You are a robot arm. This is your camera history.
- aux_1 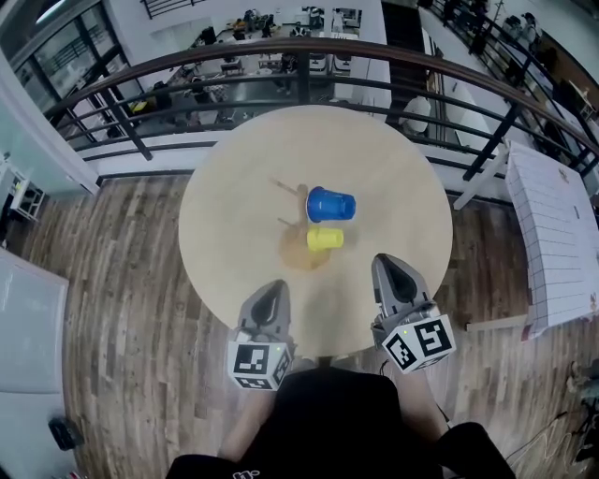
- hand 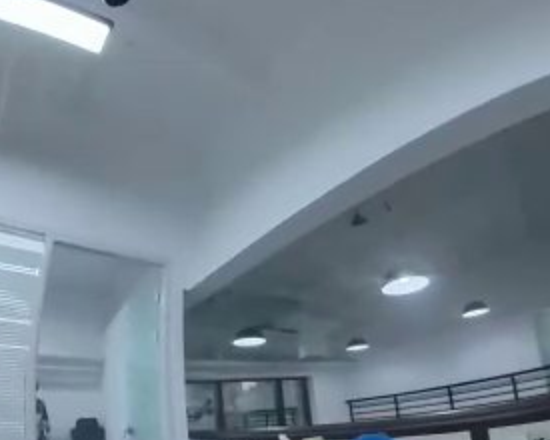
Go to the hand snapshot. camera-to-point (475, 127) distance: 1.20 m.
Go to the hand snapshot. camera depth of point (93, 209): 2.43 m.
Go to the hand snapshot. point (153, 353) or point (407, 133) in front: Point (407, 133).
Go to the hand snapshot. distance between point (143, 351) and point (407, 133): 2.52 m.
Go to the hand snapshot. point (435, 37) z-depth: 1.49 m.
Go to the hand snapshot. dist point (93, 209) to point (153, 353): 1.23 m.
